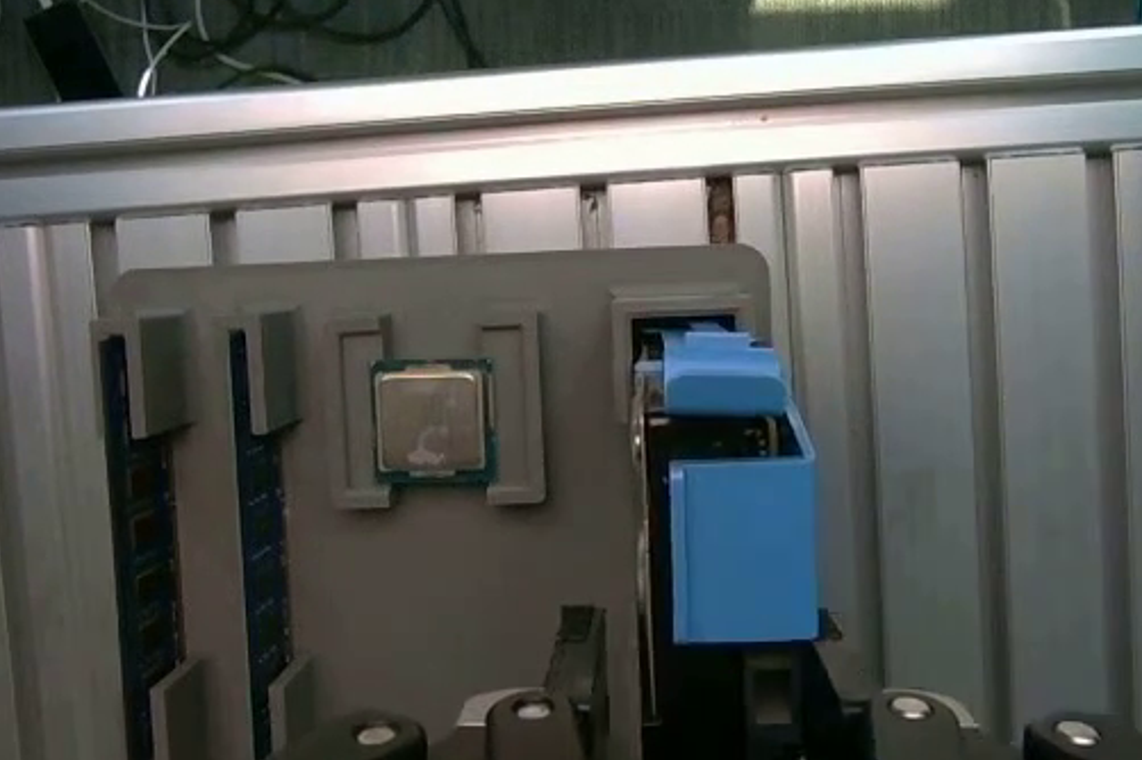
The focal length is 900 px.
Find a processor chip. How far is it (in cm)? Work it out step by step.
Pixel: (431, 406)
Opposite edges: (433, 362), (433, 481)
Apparent span = 481 − 362 = 119 px
Actual span ≈ 3.6 cm
Depth = focal length × actual span / apparent span = 900 × 3.6 / 119 = 27.2 cm
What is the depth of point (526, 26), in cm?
110.7
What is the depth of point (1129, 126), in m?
0.28
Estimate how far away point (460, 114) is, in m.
0.28
